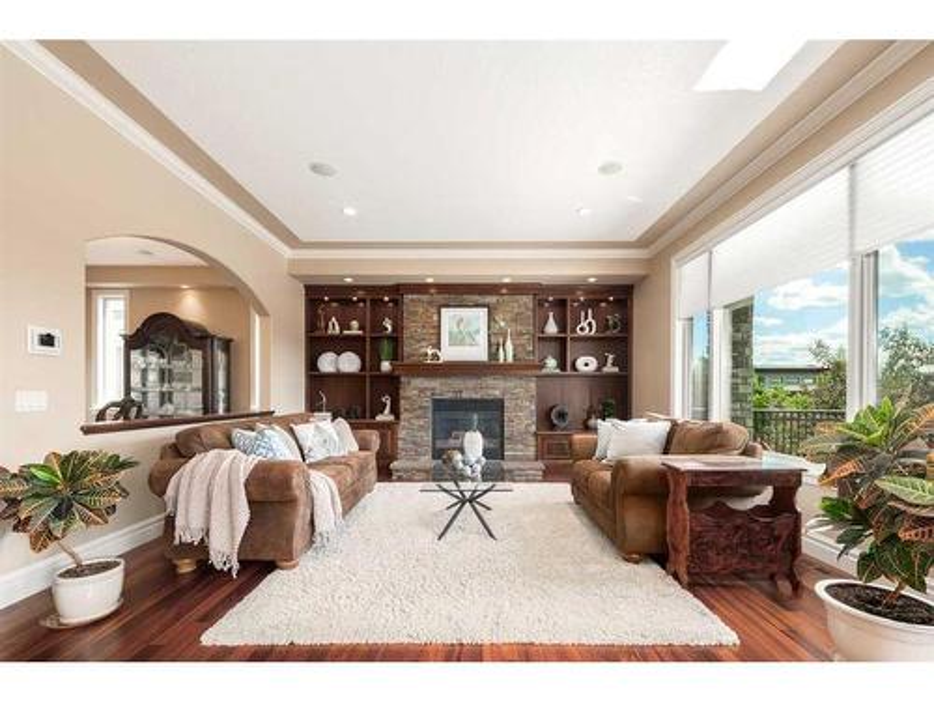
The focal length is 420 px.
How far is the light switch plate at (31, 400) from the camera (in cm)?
225.8
